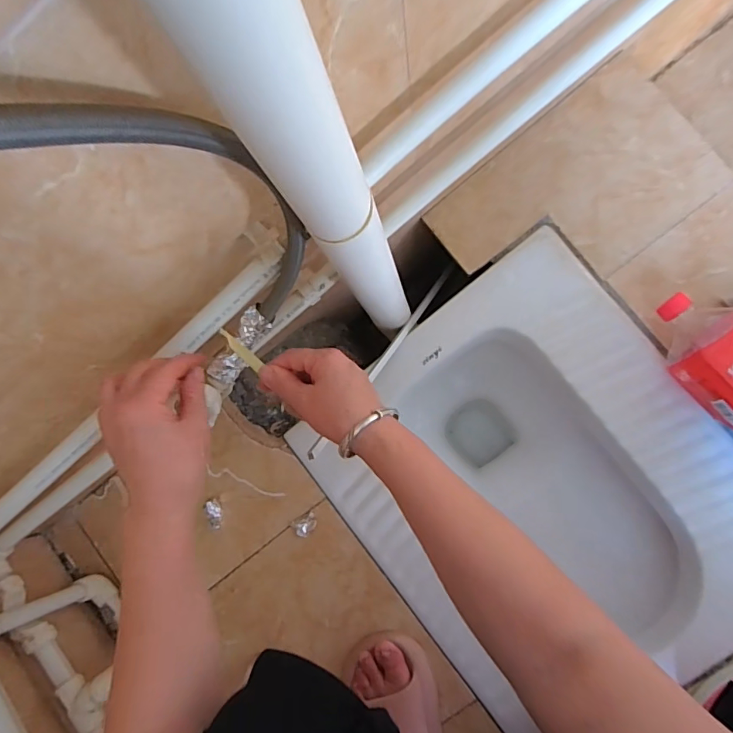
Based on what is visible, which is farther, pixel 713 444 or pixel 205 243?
pixel 713 444

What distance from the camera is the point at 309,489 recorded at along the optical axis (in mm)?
566

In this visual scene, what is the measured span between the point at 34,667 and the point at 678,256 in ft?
2.877

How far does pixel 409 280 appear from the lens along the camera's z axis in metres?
0.726

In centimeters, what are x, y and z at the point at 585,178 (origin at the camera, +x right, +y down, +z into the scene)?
(26.1, -21.7, 57.3)

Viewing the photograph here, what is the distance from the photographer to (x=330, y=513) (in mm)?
559

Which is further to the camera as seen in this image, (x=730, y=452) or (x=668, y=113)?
(x=668, y=113)

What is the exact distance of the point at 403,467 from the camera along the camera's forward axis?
31.3 cm

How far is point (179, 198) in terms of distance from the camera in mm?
314

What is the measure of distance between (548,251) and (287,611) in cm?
55.1

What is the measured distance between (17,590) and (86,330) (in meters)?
0.373

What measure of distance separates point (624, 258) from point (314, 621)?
58.2cm

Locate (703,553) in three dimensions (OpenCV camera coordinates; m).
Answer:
(0.384, 0.216, 0.488)

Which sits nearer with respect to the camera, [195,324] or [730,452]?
[195,324]

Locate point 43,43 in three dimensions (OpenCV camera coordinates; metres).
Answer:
(-0.130, -0.127, 0.205)

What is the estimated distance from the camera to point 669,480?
50.6cm

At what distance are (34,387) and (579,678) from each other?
437 millimetres

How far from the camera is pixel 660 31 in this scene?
62.3 centimetres

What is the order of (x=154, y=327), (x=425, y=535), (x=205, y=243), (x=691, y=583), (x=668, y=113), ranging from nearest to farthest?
1. (x=425, y=535)
2. (x=205, y=243)
3. (x=154, y=327)
4. (x=691, y=583)
5. (x=668, y=113)

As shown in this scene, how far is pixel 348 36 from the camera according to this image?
0.987 feet

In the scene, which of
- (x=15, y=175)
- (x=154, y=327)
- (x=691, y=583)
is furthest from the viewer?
(x=691, y=583)

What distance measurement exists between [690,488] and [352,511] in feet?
1.288

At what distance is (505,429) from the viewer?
0.708 meters
